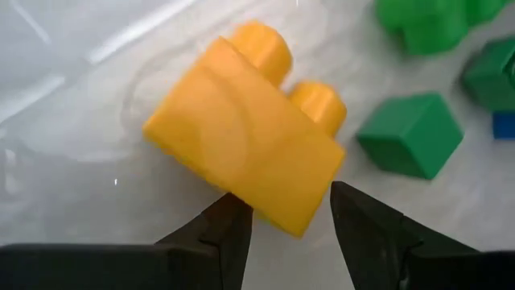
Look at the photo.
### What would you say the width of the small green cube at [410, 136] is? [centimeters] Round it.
4 cm

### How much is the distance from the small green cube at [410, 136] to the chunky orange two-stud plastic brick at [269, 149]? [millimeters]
66 mm

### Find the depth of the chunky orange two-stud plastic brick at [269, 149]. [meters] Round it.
0.09 m

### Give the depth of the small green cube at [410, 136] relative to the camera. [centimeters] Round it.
11 cm

